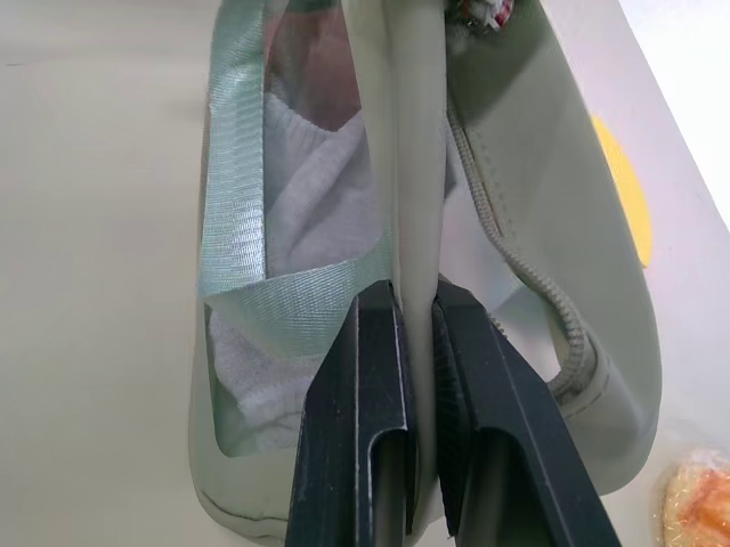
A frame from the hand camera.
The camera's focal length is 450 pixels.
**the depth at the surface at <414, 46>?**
Roughly 3.9 in

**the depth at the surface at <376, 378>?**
Roughly 2.5 in

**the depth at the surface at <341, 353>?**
Roughly 2.7 in

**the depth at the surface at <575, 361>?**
Roughly 3.6 in

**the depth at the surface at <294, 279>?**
Roughly 4.3 in

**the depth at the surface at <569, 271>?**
Roughly 4.3 in

